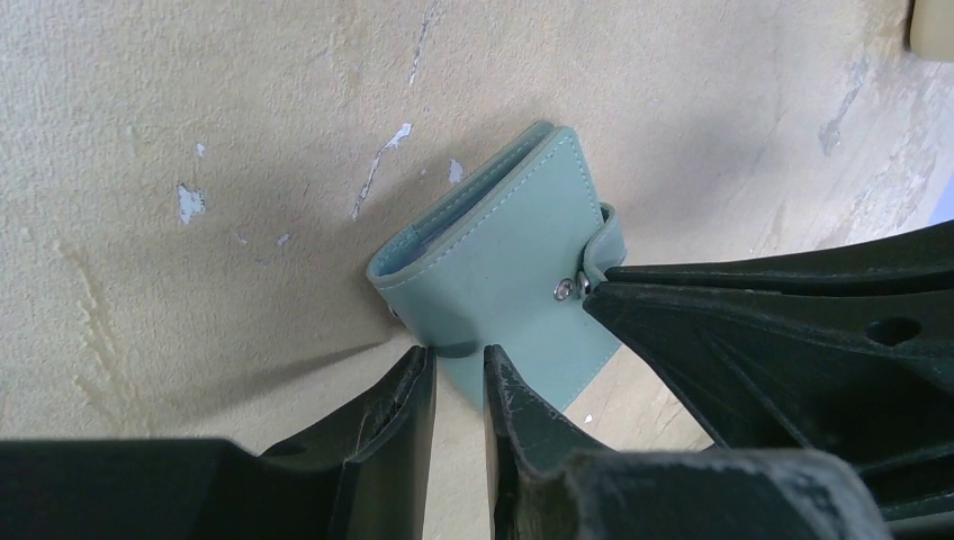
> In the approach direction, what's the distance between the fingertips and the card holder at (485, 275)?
1.4cm.
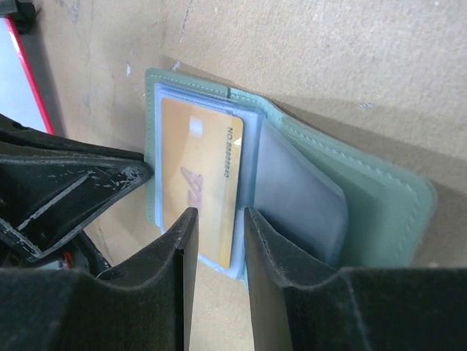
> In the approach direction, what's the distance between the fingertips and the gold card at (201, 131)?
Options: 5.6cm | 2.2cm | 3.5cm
3.5cm
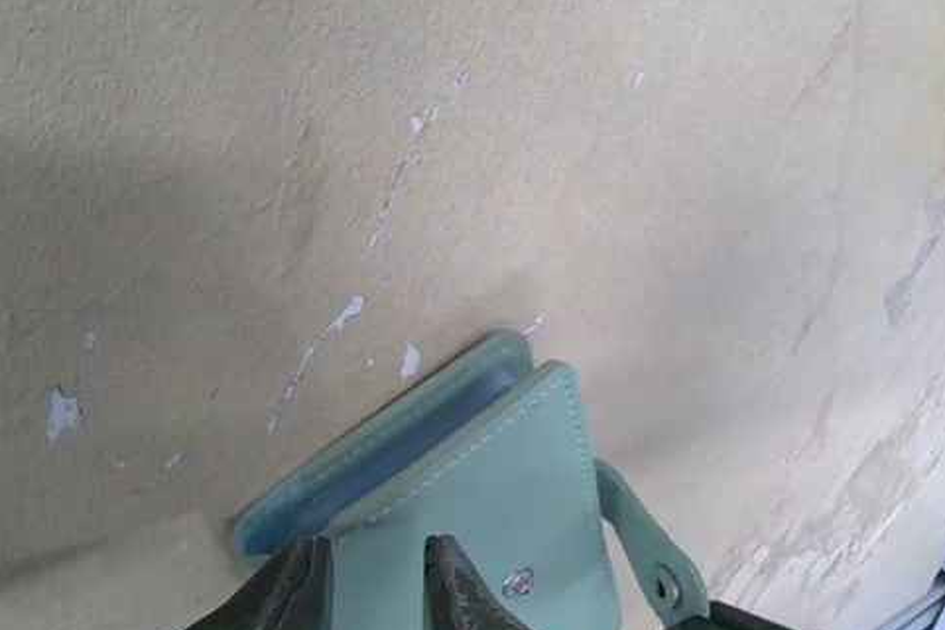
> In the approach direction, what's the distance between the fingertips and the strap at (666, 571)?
1.8cm.
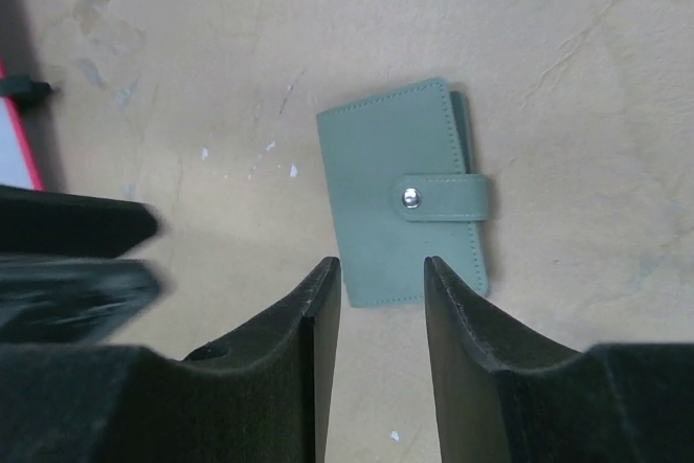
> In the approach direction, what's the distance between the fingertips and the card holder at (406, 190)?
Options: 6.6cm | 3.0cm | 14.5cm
6.6cm
